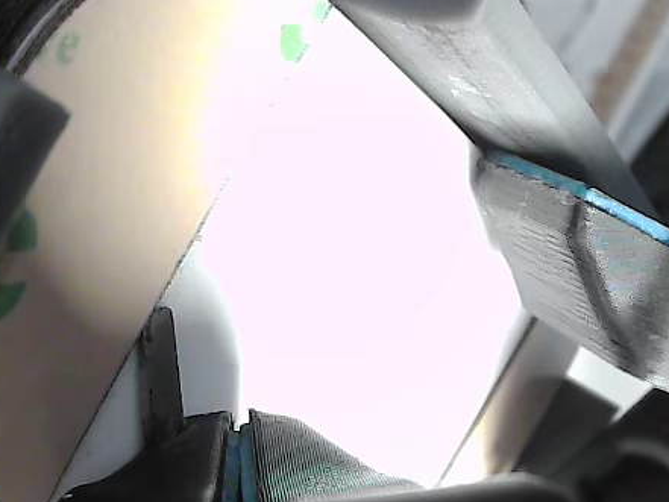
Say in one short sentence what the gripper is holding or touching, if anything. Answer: The gripper doesn't appear to be holding anything.
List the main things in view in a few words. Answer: grey ridged gripper fingers, overexposed white surface, beige surface with green markings, grey metal bar
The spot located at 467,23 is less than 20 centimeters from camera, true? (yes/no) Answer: yes
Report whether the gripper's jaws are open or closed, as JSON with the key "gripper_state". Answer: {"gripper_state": "open"}
